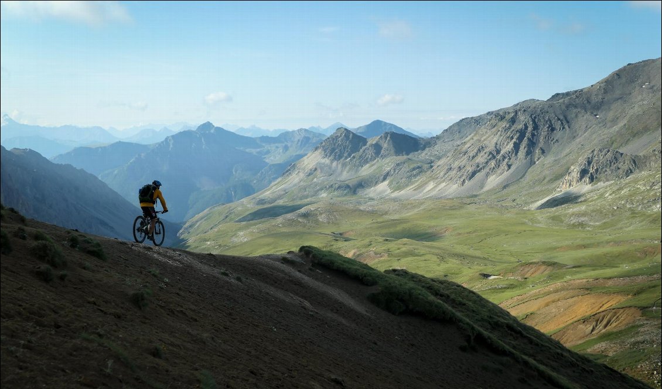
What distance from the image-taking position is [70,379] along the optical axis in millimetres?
12133

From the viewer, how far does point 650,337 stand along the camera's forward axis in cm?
6625

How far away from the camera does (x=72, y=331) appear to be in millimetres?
14273

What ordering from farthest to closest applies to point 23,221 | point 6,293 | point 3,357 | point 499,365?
point 499,365 > point 23,221 > point 6,293 > point 3,357

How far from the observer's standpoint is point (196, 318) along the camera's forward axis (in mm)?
21391

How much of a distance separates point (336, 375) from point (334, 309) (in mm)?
13641

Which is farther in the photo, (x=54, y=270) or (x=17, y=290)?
(x=54, y=270)

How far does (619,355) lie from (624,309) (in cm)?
1779

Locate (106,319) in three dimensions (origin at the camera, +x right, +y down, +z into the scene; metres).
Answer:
(-8.46, 4.72, 16.22)

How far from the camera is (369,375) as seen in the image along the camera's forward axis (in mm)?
26391

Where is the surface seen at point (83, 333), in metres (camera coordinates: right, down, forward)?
(-8.26, 4.62, 14.32)

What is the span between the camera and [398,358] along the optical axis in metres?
32.5

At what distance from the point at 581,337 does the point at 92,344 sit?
8557 cm

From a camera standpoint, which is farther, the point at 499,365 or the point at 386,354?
the point at 499,365

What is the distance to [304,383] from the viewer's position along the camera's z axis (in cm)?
2017

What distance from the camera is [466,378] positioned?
34.6m

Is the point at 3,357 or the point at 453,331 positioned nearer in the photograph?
the point at 3,357

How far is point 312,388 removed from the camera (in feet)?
65.5

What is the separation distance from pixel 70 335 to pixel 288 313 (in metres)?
17.9

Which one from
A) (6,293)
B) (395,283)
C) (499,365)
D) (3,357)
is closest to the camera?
(3,357)

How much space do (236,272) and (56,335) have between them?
68.5ft

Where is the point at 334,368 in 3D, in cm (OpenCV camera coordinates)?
(22, 994, 2456)

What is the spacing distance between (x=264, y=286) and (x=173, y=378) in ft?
63.3
